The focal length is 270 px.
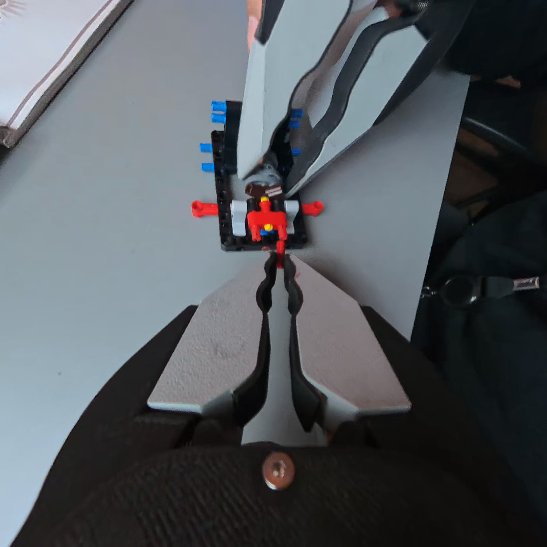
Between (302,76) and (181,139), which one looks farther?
(181,139)

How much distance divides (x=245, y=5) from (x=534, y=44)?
0.256m

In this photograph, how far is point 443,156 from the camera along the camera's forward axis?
0.244 metres

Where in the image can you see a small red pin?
(280, 253)

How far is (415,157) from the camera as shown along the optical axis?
0.237 meters

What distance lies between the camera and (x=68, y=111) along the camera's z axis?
184mm

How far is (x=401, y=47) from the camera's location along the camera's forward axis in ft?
0.426

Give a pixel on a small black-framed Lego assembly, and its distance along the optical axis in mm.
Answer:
(262, 216), 161 mm

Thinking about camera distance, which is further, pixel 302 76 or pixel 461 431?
pixel 302 76

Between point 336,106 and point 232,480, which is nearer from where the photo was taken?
point 232,480

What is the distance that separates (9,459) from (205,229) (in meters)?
0.146

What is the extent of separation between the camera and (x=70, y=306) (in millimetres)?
150

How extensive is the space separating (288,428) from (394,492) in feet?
0.391

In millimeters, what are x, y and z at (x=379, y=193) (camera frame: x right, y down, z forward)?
(86, -63, 217)

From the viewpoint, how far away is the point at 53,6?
0.199 meters

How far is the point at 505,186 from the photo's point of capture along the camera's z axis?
0.373m

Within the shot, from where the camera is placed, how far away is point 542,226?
0.208 meters

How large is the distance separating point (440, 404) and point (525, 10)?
0.323 metres

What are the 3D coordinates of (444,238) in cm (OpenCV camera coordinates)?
(21.9, -4.3, 34.1)

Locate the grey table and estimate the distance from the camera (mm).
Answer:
[97, 201], 170 mm
